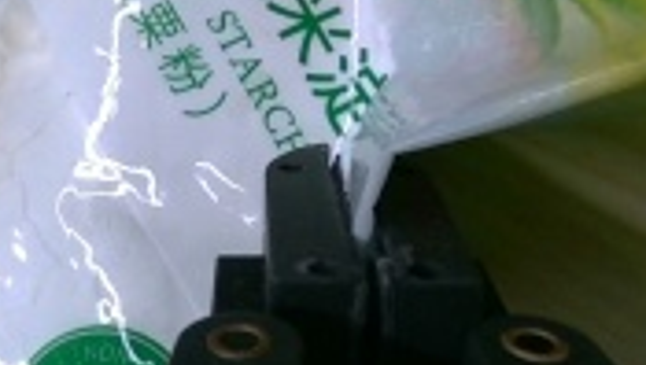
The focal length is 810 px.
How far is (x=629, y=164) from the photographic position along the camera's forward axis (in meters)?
0.134

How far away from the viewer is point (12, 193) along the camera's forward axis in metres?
0.093

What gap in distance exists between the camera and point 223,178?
0.306 ft

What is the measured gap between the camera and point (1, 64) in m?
0.104

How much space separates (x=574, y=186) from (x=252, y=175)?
64mm

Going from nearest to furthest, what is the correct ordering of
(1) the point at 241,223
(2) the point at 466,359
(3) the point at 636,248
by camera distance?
(2) the point at 466,359, (1) the point at 241,223, (3) the point at 636,248

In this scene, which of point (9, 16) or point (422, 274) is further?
point (9, 16)

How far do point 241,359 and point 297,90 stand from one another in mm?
40

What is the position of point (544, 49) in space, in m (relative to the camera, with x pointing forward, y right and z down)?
(0.088, 0.024, -0.014)

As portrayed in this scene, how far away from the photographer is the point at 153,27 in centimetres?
9.7

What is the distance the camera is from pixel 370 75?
95 millimetres

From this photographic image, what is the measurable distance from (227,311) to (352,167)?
1.07 inches

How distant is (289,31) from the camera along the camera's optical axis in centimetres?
9.8

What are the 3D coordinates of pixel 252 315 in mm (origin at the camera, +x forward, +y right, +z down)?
(71, -6, 12)

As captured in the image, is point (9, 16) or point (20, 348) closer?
point (20, 348)

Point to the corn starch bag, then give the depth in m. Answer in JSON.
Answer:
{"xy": [215, 57], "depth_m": 0.097}

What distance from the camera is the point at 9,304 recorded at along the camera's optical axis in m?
0.088

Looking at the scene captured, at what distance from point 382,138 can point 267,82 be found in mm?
16
